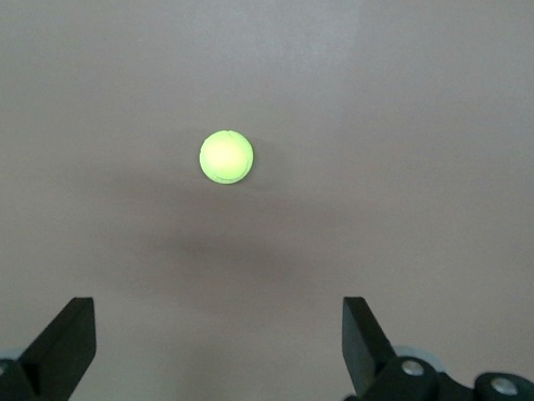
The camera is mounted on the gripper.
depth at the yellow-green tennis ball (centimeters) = 50.1
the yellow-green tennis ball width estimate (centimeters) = 6.5
